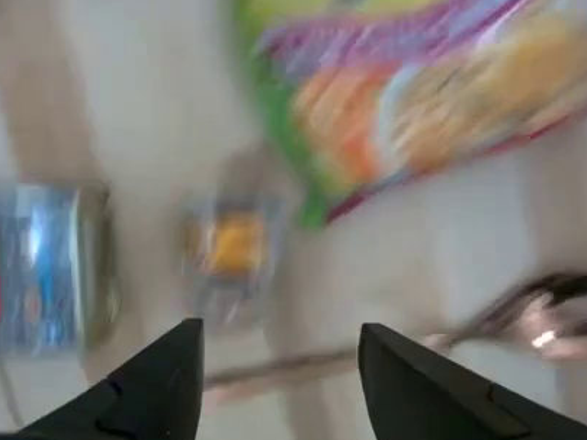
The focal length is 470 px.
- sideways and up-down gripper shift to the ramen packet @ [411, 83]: right 0.054m, up 0.056m
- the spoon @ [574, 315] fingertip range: 0.174m
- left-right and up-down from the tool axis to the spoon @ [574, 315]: right 0.140m, down 0.042m
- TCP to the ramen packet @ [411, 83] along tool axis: 0.092m
